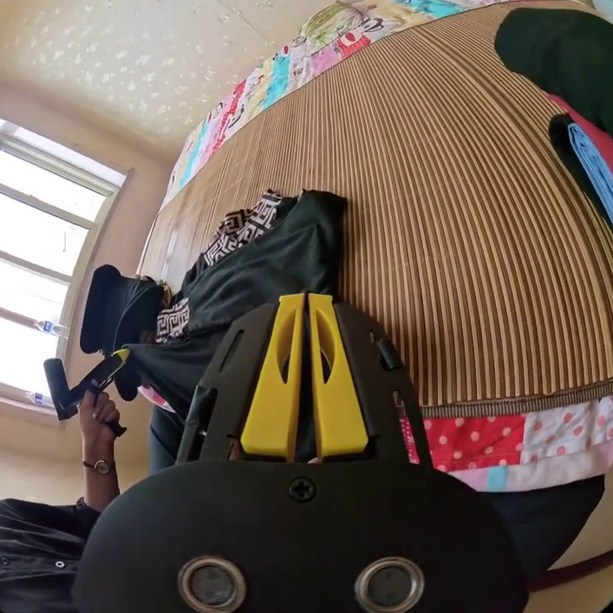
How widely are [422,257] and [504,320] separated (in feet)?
0.36

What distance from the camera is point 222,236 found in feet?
1.67

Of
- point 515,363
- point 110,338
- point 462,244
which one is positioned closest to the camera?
point 515,363

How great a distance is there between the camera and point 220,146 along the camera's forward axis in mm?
871

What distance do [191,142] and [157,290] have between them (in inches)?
53.09

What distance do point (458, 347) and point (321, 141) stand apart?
1.515 feet

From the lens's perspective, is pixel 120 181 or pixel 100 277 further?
pixel 120 181

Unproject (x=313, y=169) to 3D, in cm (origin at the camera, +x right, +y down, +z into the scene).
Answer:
(1.4, -26.1, 42.2)

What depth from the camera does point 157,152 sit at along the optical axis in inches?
64.15

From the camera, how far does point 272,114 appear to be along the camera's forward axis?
0.64 meters

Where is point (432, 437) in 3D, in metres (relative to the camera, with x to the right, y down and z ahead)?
(0.123, 0.128, 0.200)

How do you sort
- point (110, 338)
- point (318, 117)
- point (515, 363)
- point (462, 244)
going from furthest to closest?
point (110, 338), point (318, 117), point (462, 244), point (515, 363)

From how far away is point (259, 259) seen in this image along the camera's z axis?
37.6 centimetres

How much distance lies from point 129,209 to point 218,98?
106.8 centimetres

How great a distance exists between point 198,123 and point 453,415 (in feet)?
7.01

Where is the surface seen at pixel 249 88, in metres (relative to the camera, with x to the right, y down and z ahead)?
(-0.305, -1.176, 0.973)

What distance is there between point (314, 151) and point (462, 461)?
55.6cm

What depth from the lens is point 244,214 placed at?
1.630 ft

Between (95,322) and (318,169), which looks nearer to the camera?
(318,169)

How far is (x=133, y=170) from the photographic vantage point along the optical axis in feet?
5.02

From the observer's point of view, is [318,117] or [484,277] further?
[318,117]

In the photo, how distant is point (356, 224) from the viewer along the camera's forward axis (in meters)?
0.32

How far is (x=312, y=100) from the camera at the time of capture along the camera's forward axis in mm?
520
